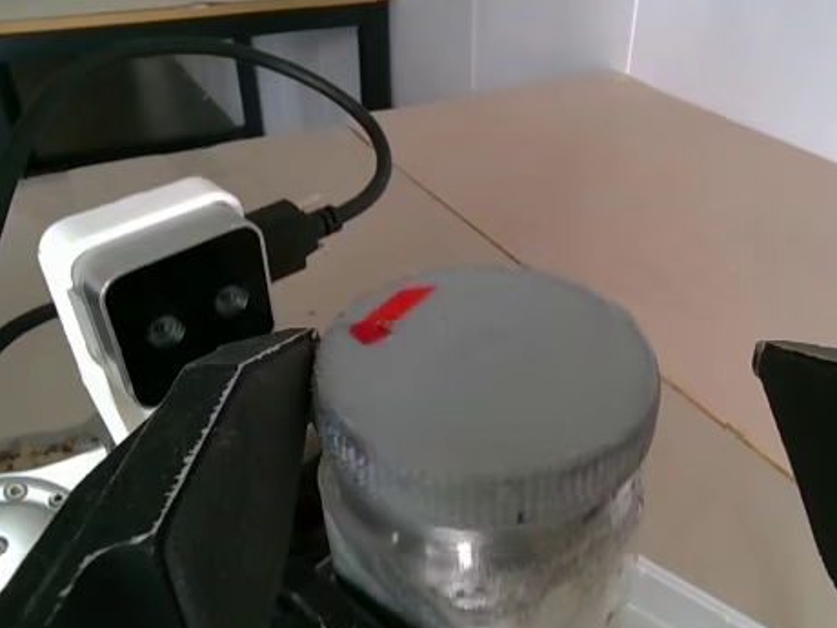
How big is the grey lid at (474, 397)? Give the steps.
True size ≈ 4.3 cm
Endpoints: (317, 397), (657, 397)
Size in pixels = 657 - 317 = 340 px
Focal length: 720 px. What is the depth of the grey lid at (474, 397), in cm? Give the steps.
Depth = focal length * true size / size in pixels = 720 * 4.3 / 340 = 9.1 cm
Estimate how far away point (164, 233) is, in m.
0.16
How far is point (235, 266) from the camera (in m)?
0.17
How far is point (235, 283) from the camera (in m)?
0.17
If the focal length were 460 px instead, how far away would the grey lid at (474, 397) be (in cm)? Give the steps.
Depth = focal length * true size / size in pixels = 460 * 4.3 / 340 = 5.8 cm
